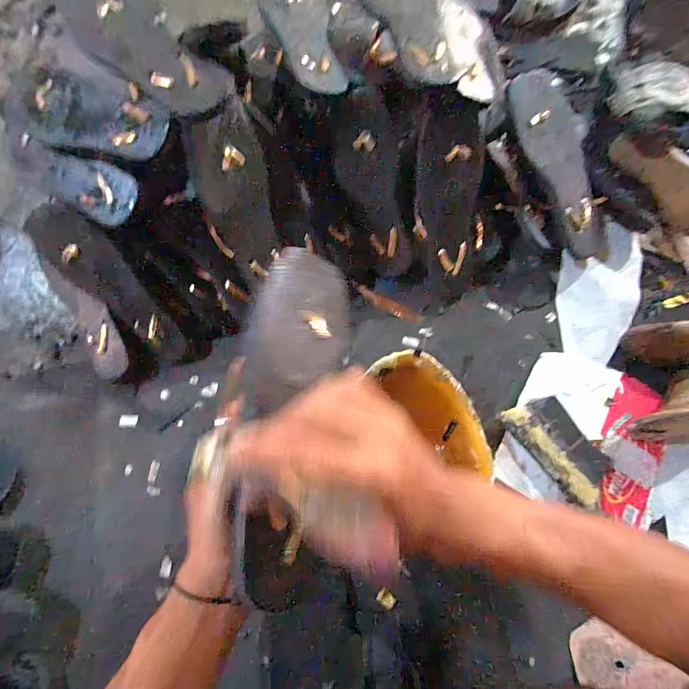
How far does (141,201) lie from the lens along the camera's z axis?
44.1 centimetres

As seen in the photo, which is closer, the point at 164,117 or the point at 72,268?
the point at 164,117

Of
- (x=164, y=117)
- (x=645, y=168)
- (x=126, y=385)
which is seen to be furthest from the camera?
(x=645, y=168)

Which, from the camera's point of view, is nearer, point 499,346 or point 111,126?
point 111,126

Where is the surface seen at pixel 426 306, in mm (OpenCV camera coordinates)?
(127, -58, 557)

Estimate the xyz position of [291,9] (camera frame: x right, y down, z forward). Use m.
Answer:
(-0.069, -0.442, 0.497)

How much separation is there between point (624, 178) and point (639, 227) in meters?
0.10

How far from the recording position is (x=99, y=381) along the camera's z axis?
52.3 centimetres

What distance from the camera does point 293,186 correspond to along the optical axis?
1.594 feet

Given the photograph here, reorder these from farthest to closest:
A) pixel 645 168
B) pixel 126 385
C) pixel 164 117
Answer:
pixel 645 168 > pixel 126 385 > pixel 164 117

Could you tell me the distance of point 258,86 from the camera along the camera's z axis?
0.42 m

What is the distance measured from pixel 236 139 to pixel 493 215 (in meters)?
0.37

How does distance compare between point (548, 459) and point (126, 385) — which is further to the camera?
point (126, 385)

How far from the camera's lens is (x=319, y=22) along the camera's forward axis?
49.8 cm

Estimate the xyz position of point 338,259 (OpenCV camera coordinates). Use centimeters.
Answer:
(-0.8, -12.4, 54.0)

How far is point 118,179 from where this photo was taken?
43.5cm

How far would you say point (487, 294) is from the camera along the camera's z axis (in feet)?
1.83

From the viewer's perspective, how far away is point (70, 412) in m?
0.53

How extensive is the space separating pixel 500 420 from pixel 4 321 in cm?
74.6

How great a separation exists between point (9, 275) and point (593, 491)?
902mm

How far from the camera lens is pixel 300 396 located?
21.4 centimetres

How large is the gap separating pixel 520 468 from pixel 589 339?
0.23 m

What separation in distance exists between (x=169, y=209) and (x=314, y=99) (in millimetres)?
221
